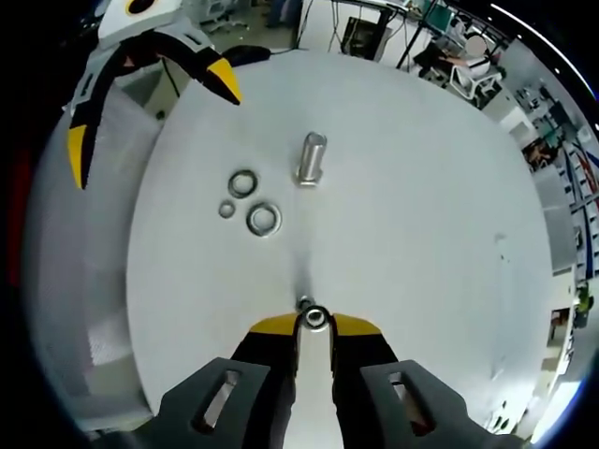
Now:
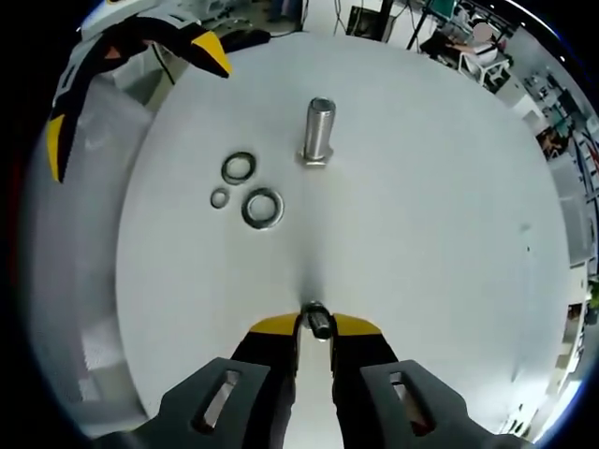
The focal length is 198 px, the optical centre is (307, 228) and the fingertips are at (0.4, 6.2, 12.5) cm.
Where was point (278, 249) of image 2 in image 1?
[276, 255]
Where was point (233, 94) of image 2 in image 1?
[238, 115]
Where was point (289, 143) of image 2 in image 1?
[285, 161]
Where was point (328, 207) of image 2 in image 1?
[317, 220]
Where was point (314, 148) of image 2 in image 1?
[308, 171]
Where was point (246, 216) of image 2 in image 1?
[250, 225]
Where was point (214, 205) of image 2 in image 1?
[222, 215]
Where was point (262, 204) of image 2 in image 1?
[263, 216]
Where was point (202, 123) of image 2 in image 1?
[209, 139]
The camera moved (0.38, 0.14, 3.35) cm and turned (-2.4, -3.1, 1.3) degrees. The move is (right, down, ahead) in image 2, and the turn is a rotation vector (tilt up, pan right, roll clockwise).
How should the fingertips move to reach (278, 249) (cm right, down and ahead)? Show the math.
Same point in image 1: (276, 255)
Lens distortion: too large to triangulate
Depth by eye ~ 15.5 cm
Right of the camera = (x - centre x) * depth / focal length = (278 - 307) * 15.5 / 198 = -2.3 cm
Down from the camera = (y - centre y) * depth / focal length = (249 - 228) * 15.5 / 198 = 1.6 cm
From the fingertips = (right, down, depth) - fingertips = (-2.3, 1.6, 15.5) - (0.4, 6.2, 12.5) = (-2.7, -4.6, 3.0) cm
Between the fingers? no
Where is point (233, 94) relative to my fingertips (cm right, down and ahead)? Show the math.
Same point in image 1: (238, 115)
Lens distortion: too large to triangulate
Depth by eye ~ 20.0 cm
Right of the camera ~ -9.6 cm
Down from the camera ~ -17.4 cm
From the fingertips = (right, down, depth) - fingertips = (-9.6, -17.4, 20.0) - (0.4, 6.2, 12.5) = (-10.0, -23.6, 7.5) cm
Between the fingers? no
